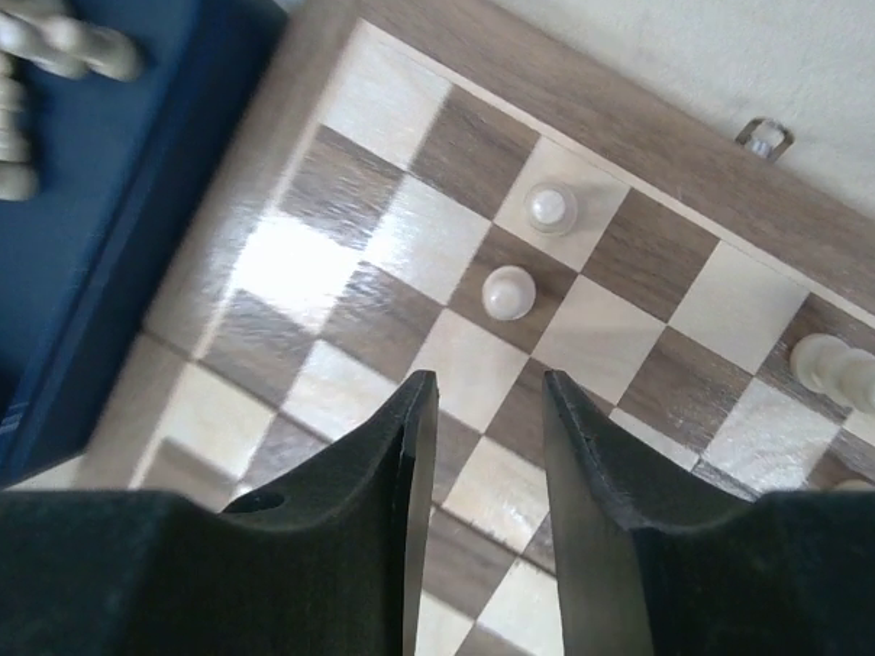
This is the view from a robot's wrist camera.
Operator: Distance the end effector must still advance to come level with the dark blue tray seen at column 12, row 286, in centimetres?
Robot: Around 7.6 centimetres
